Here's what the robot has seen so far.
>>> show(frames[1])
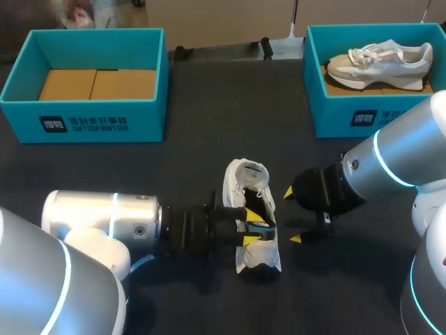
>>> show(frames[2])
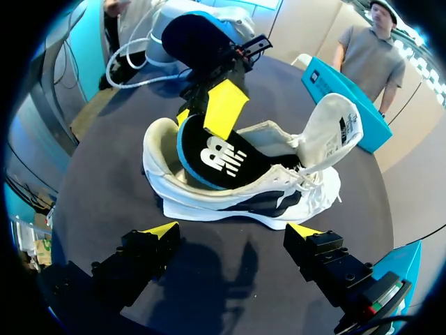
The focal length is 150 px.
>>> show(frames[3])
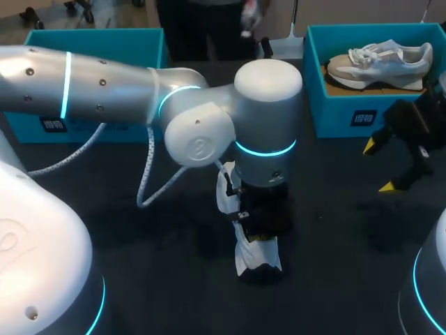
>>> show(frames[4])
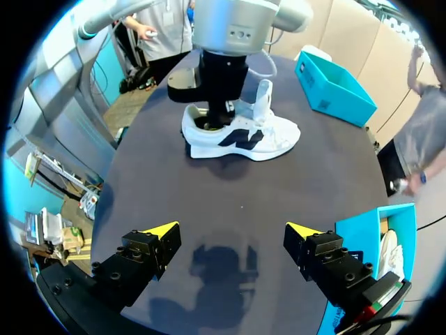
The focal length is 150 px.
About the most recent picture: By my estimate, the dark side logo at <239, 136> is 11.7 inches from the camera.
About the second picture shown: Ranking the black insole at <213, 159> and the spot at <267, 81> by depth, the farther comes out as the spot at <267, 81>.
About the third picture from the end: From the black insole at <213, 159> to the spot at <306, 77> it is 25.2 inches.
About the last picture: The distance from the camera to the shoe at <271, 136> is 12.5 inches.
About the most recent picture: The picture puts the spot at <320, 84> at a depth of 14.9 inches.
